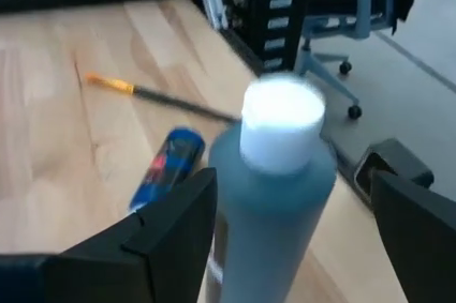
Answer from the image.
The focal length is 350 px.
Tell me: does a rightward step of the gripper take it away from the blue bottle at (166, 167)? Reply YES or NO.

YES

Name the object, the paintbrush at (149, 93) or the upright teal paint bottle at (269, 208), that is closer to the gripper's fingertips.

upright teal paint bottle

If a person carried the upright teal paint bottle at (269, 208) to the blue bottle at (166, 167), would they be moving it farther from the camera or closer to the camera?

farther

